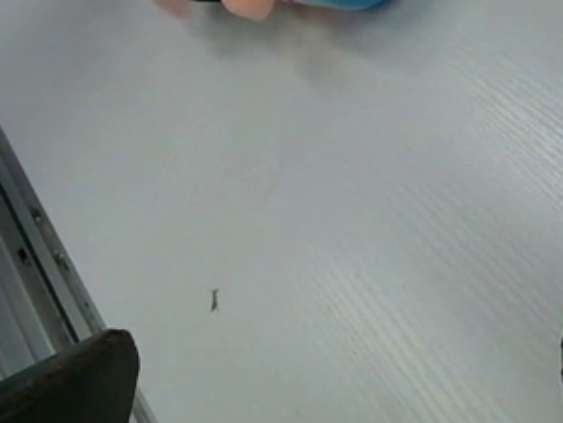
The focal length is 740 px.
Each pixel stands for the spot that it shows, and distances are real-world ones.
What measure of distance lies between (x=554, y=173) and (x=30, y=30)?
44.7cm

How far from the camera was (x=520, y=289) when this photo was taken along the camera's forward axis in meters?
0.308

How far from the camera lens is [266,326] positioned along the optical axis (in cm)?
38.8

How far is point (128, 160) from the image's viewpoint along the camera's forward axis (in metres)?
0.493

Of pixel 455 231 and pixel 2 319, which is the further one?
pixel 2 319

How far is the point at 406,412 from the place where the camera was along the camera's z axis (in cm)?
32.5

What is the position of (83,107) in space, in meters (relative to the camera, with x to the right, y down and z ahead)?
(-0.136, -0.072, 0.538)

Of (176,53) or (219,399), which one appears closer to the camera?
(219,399)

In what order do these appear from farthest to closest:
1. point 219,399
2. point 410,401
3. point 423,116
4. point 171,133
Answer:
point 171,133, point 219,399, point 423,116, point 410,401

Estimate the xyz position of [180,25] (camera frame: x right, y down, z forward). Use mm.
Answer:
(-64, -121, 498)

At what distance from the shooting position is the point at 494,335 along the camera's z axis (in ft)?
1.017

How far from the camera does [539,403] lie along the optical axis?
0.290 meters

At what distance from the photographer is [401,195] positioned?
359mm

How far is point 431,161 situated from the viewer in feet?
1.164

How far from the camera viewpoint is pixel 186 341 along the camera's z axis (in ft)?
1.375

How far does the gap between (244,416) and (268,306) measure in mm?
58

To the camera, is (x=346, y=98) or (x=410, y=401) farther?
(x=346, y=98)

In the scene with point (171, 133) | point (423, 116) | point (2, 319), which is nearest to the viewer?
point (423, 116)

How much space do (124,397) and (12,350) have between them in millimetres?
395

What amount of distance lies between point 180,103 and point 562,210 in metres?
0.258

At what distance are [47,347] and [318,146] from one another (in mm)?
226

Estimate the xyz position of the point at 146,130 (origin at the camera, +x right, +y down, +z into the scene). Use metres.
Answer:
(-0.085, -0.052, 0.489)

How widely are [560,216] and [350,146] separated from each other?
12.0cm
